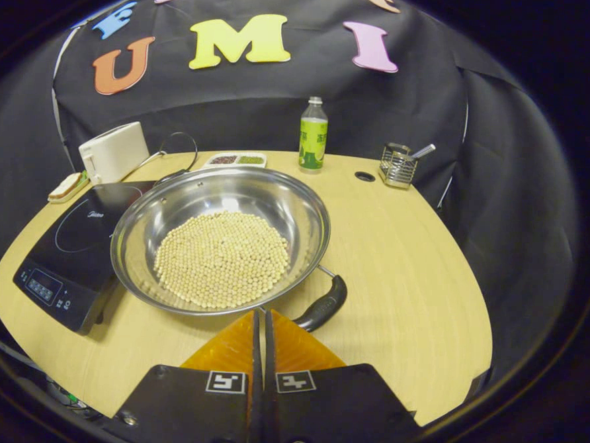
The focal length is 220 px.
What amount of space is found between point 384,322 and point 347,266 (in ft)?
0.34

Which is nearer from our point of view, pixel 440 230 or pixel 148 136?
pixel 440 230

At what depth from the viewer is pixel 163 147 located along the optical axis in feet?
2.30

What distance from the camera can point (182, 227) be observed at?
0.30 meters

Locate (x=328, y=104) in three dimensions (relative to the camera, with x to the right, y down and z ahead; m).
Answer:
(0.137, -0.465, 0.650)

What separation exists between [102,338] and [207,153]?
25.03 inches

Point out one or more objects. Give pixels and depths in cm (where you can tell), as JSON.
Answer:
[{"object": "cable", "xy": [196, 153]}, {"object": "steel pot", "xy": [220, 207], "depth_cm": 34.4}, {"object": "white toaster", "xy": [113, 151], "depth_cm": 39.8}, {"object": "black induction cooktop", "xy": [79, 243], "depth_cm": 21.0}, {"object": "wire cutlery holder", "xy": [398, 165]}, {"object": "green bottle", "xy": [313, 134], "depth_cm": 45.0}]

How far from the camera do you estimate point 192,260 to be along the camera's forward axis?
25.8 cm

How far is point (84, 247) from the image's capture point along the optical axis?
20.7 cm

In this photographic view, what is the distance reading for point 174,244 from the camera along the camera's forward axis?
27.7 centimetres

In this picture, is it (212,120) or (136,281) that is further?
(212,120)

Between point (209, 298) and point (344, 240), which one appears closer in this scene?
point (209, 298)

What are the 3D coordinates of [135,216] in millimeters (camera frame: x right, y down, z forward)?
(-227, -11, 246)

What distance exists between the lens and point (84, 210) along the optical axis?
274mm

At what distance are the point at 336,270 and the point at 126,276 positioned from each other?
26.1cm

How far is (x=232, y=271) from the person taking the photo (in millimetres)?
253

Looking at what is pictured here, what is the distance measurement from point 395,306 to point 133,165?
76.3 centimetres

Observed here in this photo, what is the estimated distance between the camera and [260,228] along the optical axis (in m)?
0.32
